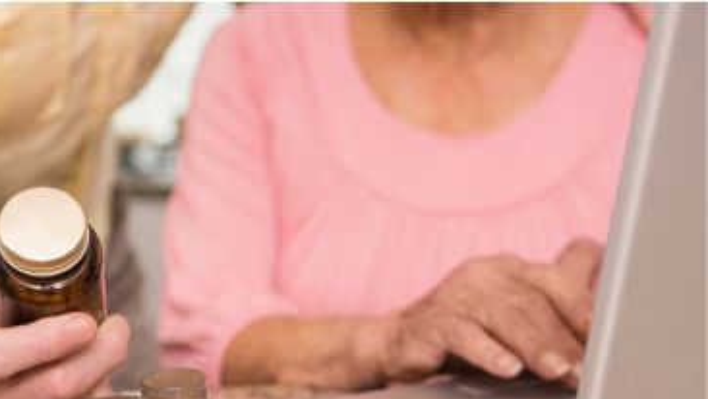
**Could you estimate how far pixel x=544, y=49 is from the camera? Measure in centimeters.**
Pixel x=544, y=49 has a depth from the camera of 149.3cm.

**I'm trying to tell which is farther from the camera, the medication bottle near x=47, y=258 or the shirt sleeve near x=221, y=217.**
Of the medication bottle near x=47, y=258 and the shirt sleeve near x=221, y=217, the one sitting further away is the shirt sleeve.

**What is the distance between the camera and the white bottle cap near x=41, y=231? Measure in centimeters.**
From the viewpoint of this photo, the white bottle cap near x=41, y=231 is 91.9cm away.

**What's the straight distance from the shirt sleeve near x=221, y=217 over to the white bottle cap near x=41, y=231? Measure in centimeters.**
Going straight from the shirt sleeve near x=221, y=217 to the white bottle cap near x=41, y=231 covers 62.1cm.

